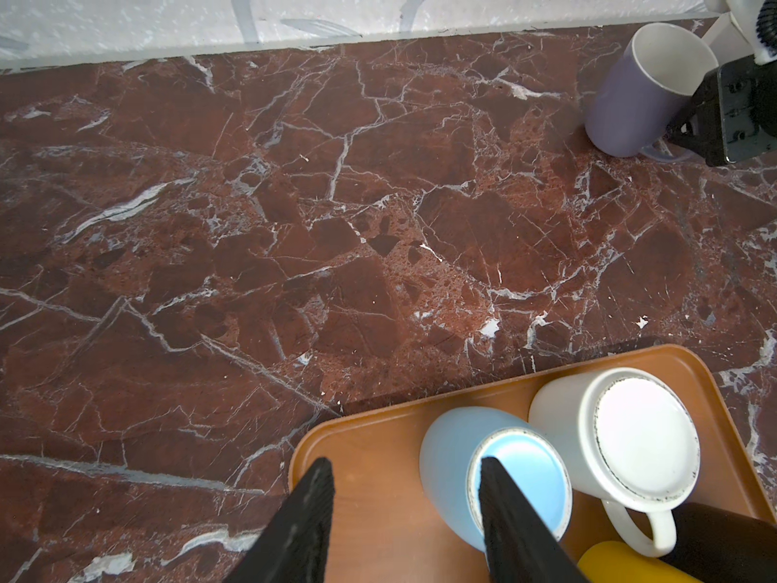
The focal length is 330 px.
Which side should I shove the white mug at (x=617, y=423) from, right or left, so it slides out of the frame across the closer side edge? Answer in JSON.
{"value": "left"}
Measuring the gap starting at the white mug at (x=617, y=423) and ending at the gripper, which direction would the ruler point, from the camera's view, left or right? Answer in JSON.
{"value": "left"}
